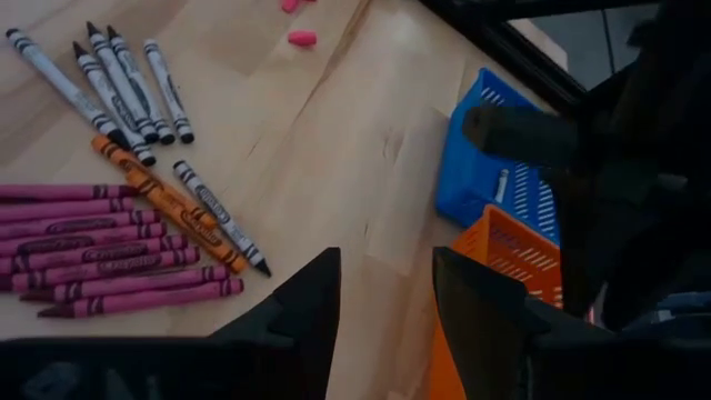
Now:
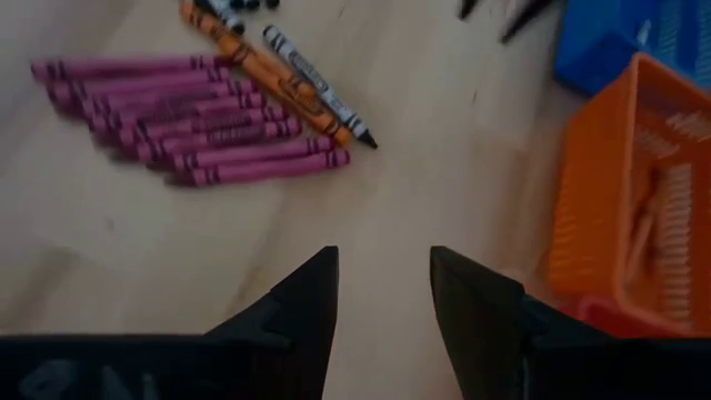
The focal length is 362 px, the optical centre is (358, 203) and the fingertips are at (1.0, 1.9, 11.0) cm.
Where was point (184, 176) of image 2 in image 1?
[63, 306]
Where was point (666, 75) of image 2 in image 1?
[511, 221]
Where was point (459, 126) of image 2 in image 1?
[351, 254]
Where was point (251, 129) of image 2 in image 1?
[146, 258]
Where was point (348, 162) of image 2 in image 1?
[242, 290]
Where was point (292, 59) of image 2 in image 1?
[199, 192]
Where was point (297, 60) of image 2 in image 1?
[203, 193]
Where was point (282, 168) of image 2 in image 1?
[172, 297]
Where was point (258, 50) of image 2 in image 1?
[165, 182]
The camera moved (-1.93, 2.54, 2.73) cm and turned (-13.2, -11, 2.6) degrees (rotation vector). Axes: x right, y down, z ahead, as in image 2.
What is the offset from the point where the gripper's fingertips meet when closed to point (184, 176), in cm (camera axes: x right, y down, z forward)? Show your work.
In image 1: (63, 306)
Lens distortion: small
Without the rotation = (63, 306) rotated by (13.2, 11, -2.6) degrees = (175, 223)
Parallax in y = 223 - 176 = 47 px
Pixels from centre = 223 - 203 = 20 px
Depth = (focal length * move down - pixels from centre * move ahead) / parallax = (362 * 2.54 - 20 * 2.73) / 47 = (919.48 - 54.6) / 47 = 864.88 / 47 = 18.4 cm
Right of the camera = (x - centre x) * depth / focal length = (184 - 358) * 18.4 / 362 = -8.8 cm
Down from the camera = (y - centre y) * depth / focal length = (176 - 203) * 18.4 / 362 = -1.4 cm
Offset = (right, down, depth) - fingertips = (-8.8, -1.4, 18.4) - (1.0, 1.9, 11.0) = (-9.8, -3.3, 7.4) cm
Between the fingers? no
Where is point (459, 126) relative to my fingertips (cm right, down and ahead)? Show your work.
In image 1: (351, 254)
Lens distortion: small
Without the rotation = (351, 254) rotated by (13.2, 11, -2.6) degrees = (422, 169)
Parallax in y = 169 - 126 = 43 px
Pixels from centre = 169 - 203 = -34 px
Depth = (focal length * move down - pixels from centre * move ahead) / parallax = (362 * 2.54 - (-34) * 2.73) / 43 = (919.48 - (-92.82)) / 43 = 1012.3 / 43 = 23.5 cm
Right of the camera = (x - centre x) * depth / focal length = (459 - 358) * 23.5 / 362 = 6.6 cm
Down from the camera = (y - centre y) * depth / focal length = (126 - 203) * 23.5 / 362 = -5.0 cm
Offset = (right, down, depth) - fingertips = (6.6, -5.0, 23.5) - (1.0, 1.9, 11.0) = (5.6, -6.9, 12.5) cm
Between the fingers? no
